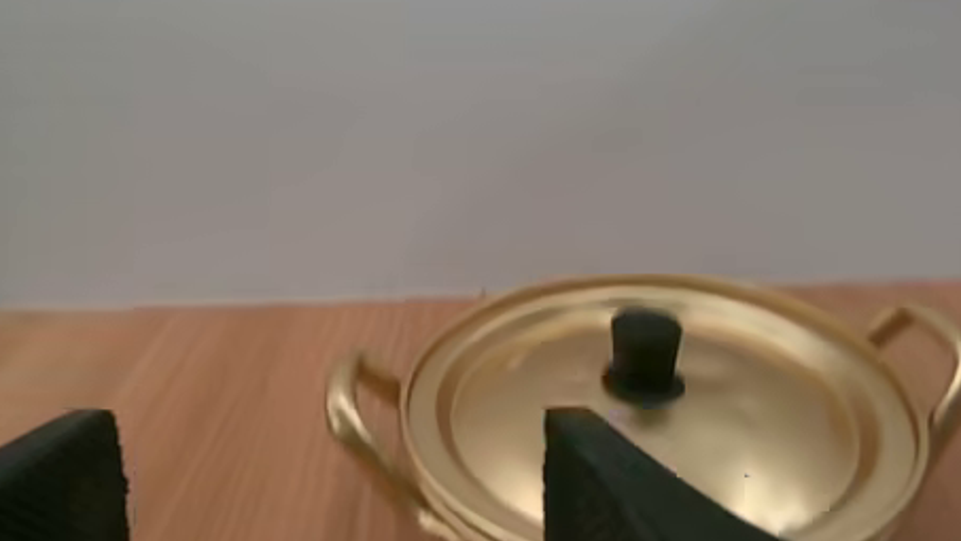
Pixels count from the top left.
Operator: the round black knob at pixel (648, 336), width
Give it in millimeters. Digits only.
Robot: 20
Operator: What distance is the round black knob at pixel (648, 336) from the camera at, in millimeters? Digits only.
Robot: 266
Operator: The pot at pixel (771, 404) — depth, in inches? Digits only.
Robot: 10.3
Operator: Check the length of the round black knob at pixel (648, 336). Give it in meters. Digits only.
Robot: 0.031
